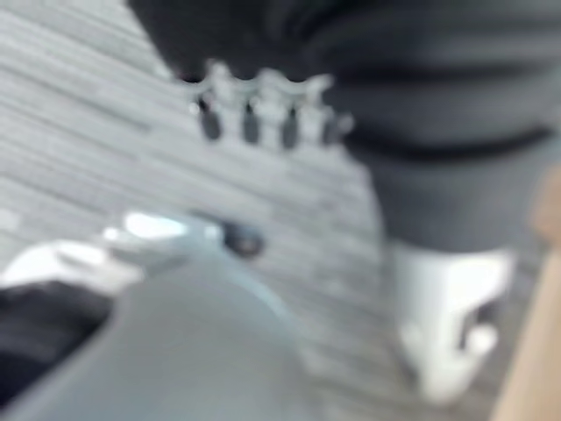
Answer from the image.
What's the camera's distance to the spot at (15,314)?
16.6 cm, roughly.

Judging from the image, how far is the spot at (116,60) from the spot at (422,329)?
It comes to 68.9 cm.

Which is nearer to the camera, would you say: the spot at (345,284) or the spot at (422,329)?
the spot at (422,329)

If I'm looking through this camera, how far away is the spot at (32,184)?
Close to 55.1 cm.

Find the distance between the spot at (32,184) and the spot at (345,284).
It's about 69.8 cm.

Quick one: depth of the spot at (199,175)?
It's about 58.9 cm away.

